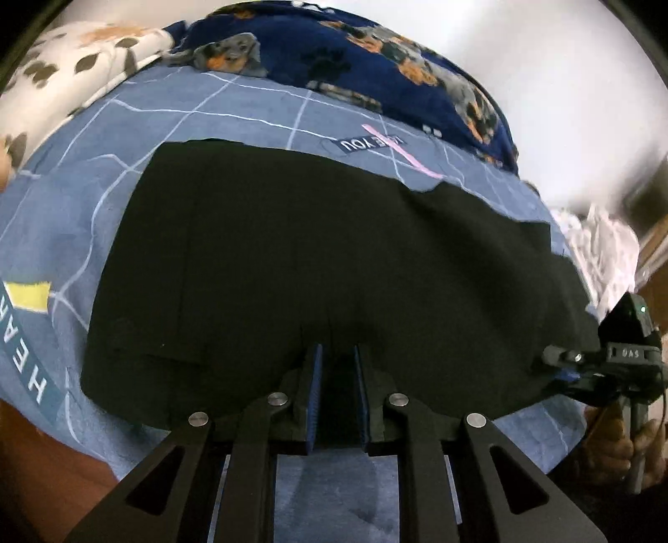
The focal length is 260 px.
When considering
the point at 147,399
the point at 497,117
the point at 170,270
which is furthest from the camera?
the point at 497,117

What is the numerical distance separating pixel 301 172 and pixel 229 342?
0.387ft

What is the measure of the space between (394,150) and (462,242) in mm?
176

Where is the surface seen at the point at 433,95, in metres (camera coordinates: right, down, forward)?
(0.180, -0.344, 0.351)

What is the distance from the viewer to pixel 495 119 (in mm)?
409

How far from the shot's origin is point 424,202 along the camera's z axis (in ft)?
0.702

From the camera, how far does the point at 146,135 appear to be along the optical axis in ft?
0.553

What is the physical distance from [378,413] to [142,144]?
0.884 ft

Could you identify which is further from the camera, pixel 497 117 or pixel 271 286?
pixel 497 117

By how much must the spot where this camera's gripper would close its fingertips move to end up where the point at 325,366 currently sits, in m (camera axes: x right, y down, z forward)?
(-0.004, 0.004, -0.013)

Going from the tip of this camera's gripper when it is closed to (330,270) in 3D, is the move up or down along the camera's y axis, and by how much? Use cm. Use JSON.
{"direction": "up", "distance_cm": 4.2}

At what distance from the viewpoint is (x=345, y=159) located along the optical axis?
248 millimetres

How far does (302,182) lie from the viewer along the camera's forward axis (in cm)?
16.0

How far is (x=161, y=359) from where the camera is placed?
9.3 centimetres

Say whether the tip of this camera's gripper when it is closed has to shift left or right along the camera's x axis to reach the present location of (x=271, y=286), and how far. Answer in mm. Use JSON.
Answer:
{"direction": "left", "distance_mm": 31}

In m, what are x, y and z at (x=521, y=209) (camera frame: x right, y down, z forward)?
(0.403, -0.162, 0.432)

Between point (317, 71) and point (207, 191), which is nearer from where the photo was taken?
point (207, 191)

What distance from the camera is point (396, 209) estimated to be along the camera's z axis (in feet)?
0.631

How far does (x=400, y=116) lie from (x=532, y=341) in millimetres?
407

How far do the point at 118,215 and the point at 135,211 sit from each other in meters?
0.031

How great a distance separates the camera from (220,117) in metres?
0.218

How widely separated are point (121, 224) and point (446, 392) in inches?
8.46

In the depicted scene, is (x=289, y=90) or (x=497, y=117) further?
(x=497, y=117)

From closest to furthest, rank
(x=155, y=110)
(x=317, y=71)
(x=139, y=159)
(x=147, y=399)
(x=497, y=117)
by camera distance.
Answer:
(x=147, y=399) → (x=139, y=159) → (x=155, y=110) → (x=317, y=71) → (x=497, y=117)

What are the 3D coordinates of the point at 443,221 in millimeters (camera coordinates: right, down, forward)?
(94, -55, 206)

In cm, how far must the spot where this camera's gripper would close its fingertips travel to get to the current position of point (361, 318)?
2.3

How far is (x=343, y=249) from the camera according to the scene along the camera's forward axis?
152 millimetres
